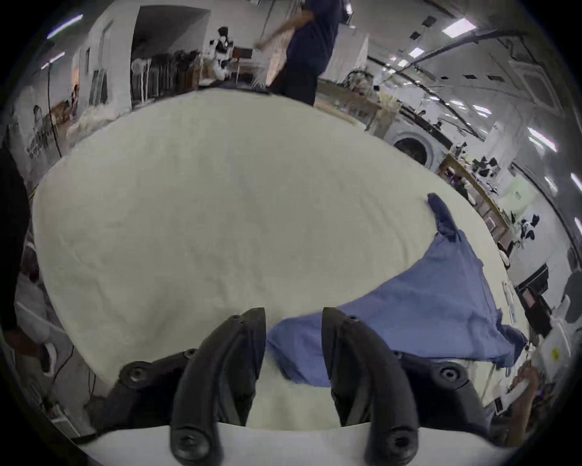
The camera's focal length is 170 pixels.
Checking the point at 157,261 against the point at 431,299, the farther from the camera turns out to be the point at 431,299.
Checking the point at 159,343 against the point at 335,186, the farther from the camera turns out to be the point at 335,186.
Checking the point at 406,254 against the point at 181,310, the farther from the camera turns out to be the point at 406,254.
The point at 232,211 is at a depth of 0.208m.
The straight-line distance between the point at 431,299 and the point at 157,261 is 0.387m.
